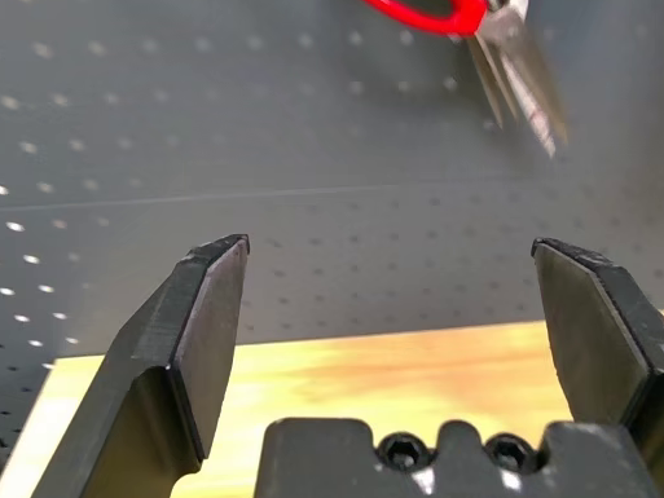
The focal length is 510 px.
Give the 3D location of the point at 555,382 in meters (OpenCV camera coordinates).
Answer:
(0.145, 0.086, 0.328)

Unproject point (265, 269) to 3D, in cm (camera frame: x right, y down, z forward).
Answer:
(-3.9, 1.2, 31.2)

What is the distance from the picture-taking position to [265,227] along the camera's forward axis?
29.4cm

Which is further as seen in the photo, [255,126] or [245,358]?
[245,358]

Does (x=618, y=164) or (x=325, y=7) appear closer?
(x=325, y=7)

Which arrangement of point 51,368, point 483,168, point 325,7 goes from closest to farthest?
point 325,7
point 483,168
point 51,368

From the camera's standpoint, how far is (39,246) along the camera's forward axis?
0.954 ft

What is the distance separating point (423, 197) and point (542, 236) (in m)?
0.085

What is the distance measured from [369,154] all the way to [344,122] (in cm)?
2.3

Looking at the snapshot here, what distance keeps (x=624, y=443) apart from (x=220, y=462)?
0.271 metres

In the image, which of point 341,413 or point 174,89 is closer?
point 174,89

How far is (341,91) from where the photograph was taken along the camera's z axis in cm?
24.9

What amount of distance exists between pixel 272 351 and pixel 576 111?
9.46 inches

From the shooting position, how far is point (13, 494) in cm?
28.7

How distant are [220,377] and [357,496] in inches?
2.09

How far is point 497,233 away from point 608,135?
0.271ft

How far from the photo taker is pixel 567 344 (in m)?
0.106

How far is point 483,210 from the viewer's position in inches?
11.72

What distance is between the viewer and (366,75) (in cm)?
24.5

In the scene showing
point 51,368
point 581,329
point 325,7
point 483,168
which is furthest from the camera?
point 51,368

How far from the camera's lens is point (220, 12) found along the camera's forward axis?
0.224 meters

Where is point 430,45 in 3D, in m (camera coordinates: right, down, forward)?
(0.047, -0.097, 0.237)

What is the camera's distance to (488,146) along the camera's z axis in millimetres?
273
